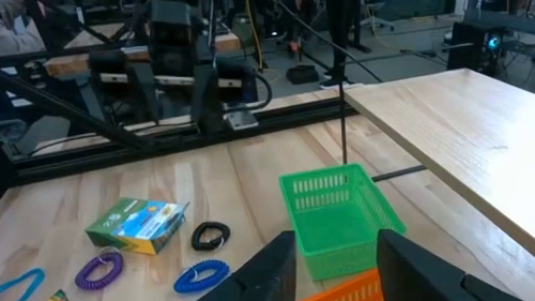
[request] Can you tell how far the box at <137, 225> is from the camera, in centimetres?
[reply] I'd estimate 44.0 centimetres.
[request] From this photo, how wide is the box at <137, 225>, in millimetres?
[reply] Looks like 109 millimetres.
